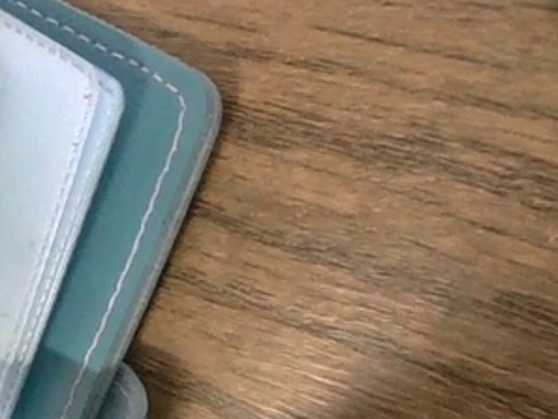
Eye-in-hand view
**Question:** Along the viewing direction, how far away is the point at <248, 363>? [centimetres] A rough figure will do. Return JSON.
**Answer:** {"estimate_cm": 9}

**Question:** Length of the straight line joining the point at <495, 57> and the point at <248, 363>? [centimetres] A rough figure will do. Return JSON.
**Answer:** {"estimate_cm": 5}

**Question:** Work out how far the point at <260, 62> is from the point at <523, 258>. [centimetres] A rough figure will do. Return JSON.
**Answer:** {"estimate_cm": 4}

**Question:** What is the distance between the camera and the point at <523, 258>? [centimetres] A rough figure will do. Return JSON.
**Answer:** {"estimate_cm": 8}

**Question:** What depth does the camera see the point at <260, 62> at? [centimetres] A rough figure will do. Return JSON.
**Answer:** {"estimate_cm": 9}

